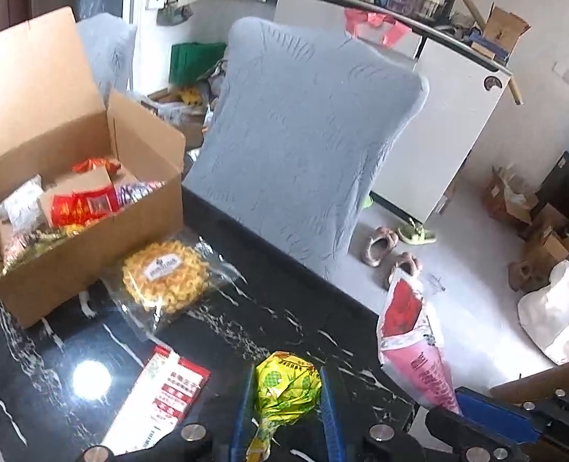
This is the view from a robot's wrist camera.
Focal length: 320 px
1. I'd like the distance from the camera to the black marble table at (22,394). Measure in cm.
about 20.7cm
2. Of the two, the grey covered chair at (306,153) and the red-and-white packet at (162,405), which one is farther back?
the grey covered chair
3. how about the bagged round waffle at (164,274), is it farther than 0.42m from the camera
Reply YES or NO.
NO
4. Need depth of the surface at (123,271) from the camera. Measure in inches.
about 12.0in
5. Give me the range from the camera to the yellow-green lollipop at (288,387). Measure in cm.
about 10.3cm
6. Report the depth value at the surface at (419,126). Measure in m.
about 1.380m
